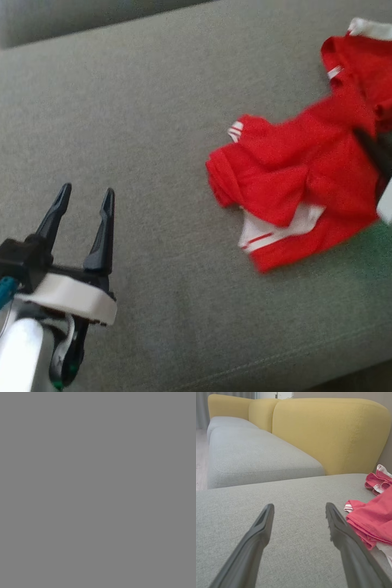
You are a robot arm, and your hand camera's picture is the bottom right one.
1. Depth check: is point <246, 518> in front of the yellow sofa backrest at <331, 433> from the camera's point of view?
yes
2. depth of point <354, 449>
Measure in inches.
26
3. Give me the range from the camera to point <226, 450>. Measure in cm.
68
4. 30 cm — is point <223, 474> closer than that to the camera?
no
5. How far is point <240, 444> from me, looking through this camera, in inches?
31
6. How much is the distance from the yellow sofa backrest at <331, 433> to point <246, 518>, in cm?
68
